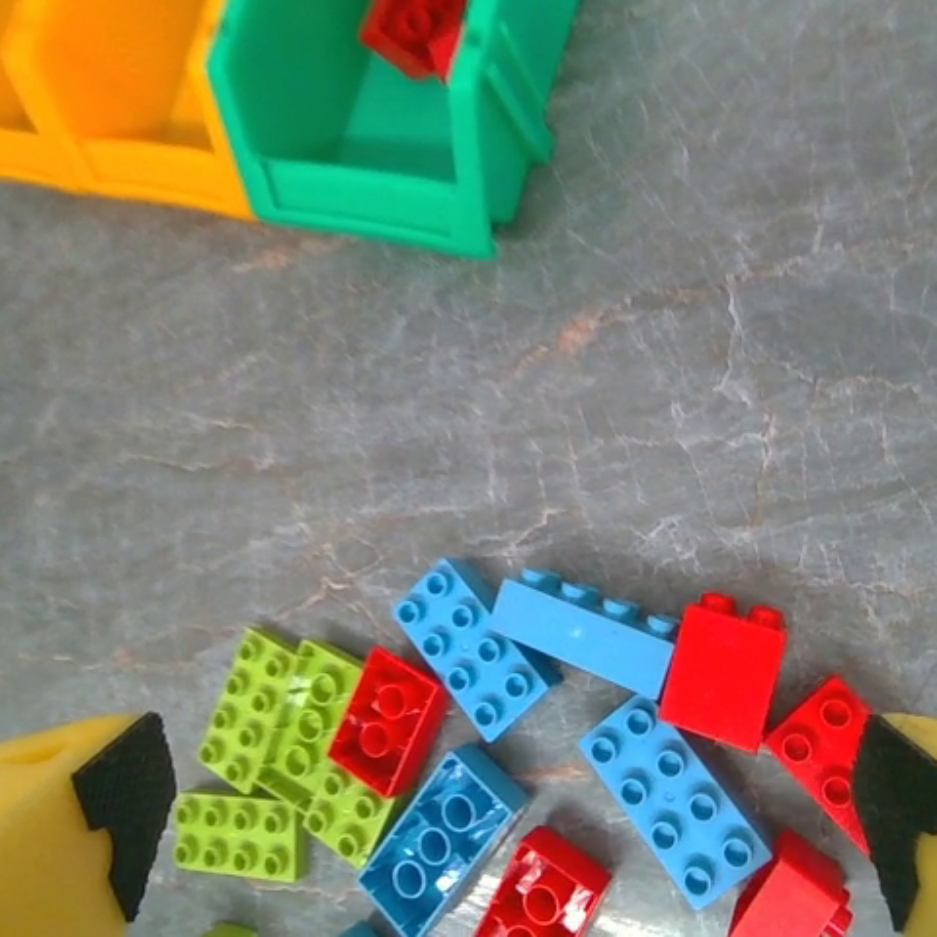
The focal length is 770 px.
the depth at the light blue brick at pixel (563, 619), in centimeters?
25.9 cm.
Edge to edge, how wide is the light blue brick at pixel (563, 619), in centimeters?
2.6 cm.
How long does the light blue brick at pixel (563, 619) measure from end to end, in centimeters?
6.2 cm.
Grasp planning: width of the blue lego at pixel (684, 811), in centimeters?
3.0 cm.
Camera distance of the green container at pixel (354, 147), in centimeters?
36.0 cm.
